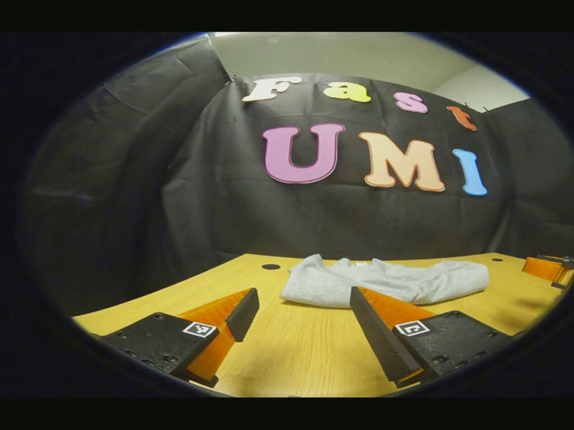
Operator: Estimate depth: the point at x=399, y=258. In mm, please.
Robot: That's 600 mm.
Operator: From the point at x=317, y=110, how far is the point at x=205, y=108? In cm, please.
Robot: approx 51 cm
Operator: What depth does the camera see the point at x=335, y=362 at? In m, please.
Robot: That's 0.16 m.
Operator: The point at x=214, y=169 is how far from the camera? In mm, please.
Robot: 688 mm from the camera.
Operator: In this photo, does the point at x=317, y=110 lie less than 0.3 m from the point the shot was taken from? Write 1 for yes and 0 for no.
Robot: 0
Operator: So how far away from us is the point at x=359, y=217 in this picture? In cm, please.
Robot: Roughly 62 cm from the viewpoint.
